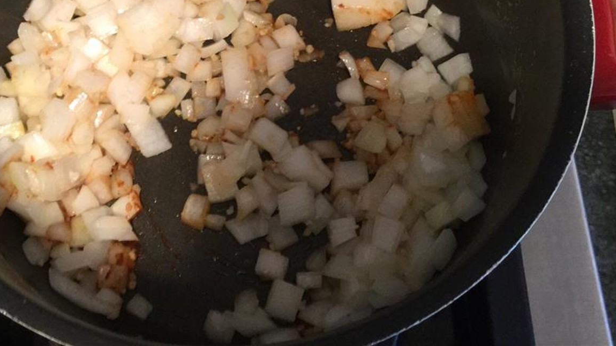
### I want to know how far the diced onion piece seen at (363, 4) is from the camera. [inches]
Around 14.8 in

